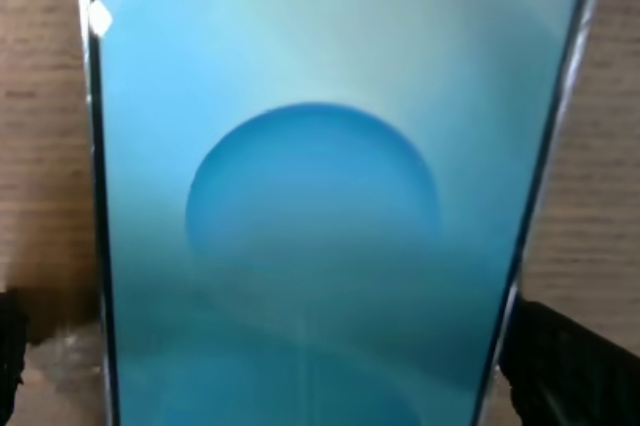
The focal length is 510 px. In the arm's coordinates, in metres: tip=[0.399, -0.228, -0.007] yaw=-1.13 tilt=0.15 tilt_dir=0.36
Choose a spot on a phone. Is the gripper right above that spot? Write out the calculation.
Phone: at (331, 54)
Going straight down, the gripper lands at: (266, 324)
Offset right in the image: about 0.010 m
Offset up in the image: about 0.051 m
Image right, in the arm's axes = (cos(yaw), sin(yaw)) = (cos(-1.13), sin(-1.13)) = (0.427, -0.904)
Image up, in the arm's axes = (-sin(yaw), cos(yaw)) = (0.904, 0.427)
Move = offset right * image right + offset up * image up = 0.010 * (0.427, -0.904) + 0.051 * (0.904, 0.427) = (0.050, 0.013) m
New position = tip + move = (0.399, -0.228) + (0.050, 0.013) = (0.449, -0.215) m
Length of the move = sqrt(0.050^2 + 0.013^2) = 0.052 m
Lined up (within 0.02 m)? 0.052 >= 0.02, so no
